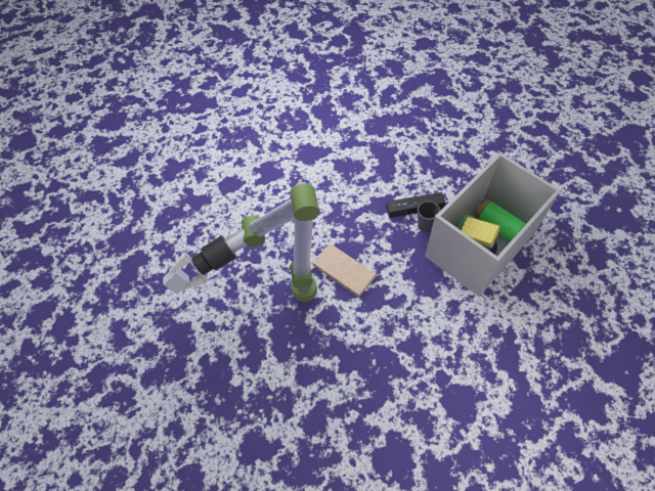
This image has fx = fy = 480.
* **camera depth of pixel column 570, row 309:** 1.35 meters
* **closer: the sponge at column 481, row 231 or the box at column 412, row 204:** the sponge
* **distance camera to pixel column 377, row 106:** 1.79 meters
